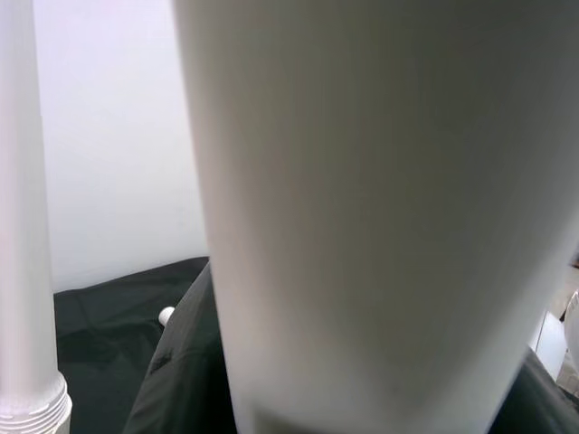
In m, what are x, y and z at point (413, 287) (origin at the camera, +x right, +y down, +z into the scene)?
(0.016, 0.010, 0.051)

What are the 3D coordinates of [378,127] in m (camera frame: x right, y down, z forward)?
(0.010, -0.011, 0.044)

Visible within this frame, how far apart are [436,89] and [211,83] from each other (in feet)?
0.131

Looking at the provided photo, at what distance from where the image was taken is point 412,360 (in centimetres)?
5.6

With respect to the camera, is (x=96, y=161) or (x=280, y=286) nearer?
(x=280, y=286)

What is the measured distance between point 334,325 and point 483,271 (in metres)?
0.023

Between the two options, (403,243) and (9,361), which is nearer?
(403,243)

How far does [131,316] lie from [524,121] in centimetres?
54.0

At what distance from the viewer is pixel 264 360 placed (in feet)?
0.199

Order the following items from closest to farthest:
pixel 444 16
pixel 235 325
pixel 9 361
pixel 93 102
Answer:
1. pixel 444 16
2. pixel 235 325
3. pixel 9 361
4. pixel 93 102

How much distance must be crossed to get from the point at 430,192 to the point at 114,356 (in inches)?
18.64

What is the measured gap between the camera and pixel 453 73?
0.042m

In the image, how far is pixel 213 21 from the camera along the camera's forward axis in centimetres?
7.0

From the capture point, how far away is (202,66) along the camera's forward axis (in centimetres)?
6.9

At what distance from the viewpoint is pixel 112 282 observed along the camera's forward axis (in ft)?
1.835

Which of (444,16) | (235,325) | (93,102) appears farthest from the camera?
(93,102)

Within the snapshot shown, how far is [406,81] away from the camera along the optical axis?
0.043 metres

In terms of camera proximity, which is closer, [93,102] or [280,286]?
[280,286]

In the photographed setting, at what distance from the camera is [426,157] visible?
0.045 meters

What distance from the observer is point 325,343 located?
55mm

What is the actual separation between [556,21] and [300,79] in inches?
1.14

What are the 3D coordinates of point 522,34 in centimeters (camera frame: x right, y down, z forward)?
(2.5, -2.0, 4.1)

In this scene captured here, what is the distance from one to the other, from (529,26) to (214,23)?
5.3 centimetres
